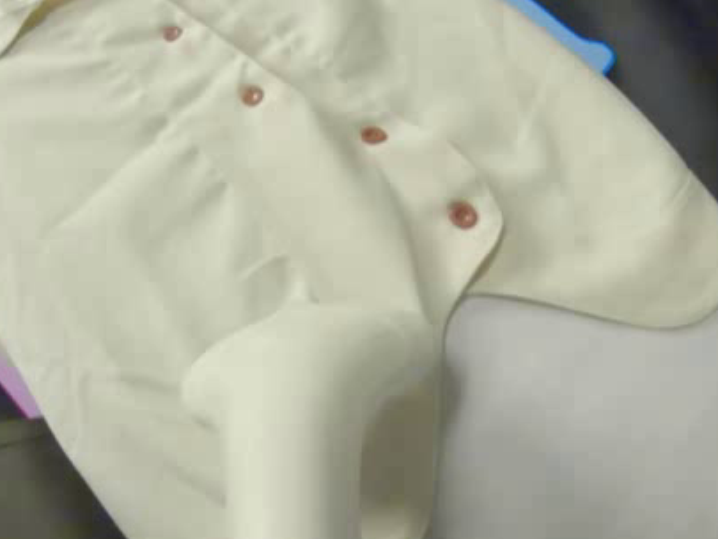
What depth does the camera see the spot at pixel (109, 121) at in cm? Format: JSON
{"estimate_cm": 34.8}

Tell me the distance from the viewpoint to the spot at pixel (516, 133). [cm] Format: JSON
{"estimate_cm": 32.5}

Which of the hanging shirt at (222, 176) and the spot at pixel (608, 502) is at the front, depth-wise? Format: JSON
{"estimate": "spot at pixel (608, 502)"}

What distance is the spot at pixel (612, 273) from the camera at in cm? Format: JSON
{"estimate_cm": 28.8}

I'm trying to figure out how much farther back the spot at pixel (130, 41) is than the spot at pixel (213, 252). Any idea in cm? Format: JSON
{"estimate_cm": 5.5}

